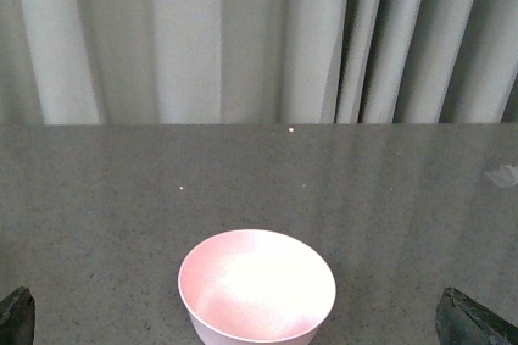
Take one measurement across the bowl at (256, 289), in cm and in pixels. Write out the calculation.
Physical size ≈ 12.1 cm
Edge pixels: (180, 297), (334, 297)
Size in the image = 334 - 180 = 154 px
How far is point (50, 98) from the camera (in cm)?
70.7
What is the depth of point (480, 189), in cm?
57.1
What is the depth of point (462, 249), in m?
0.479
